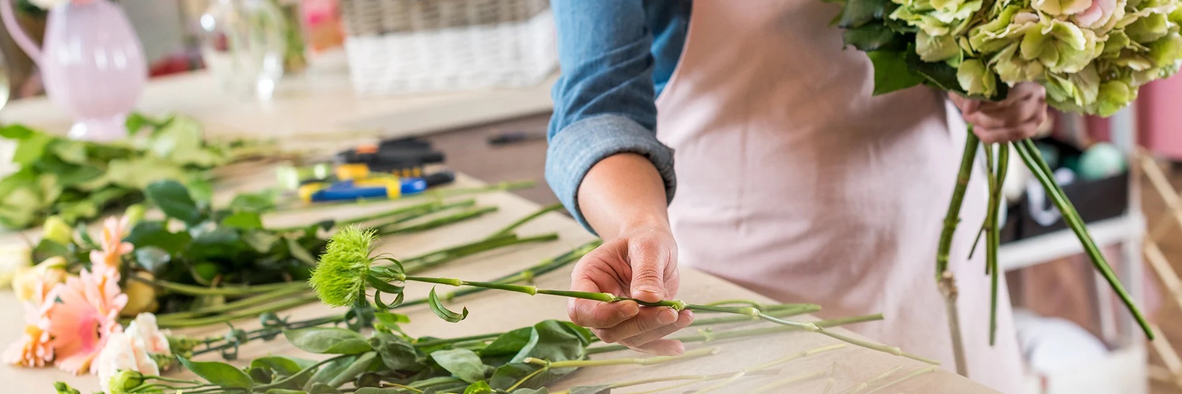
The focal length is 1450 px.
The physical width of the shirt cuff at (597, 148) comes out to 0.4 ft.
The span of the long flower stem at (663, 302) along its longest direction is 1.5 ft.
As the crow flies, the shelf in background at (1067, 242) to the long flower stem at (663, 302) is 7.5 ft.
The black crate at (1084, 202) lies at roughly 10.7 ft from the camera.
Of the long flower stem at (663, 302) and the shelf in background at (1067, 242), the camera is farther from the shelf in background.
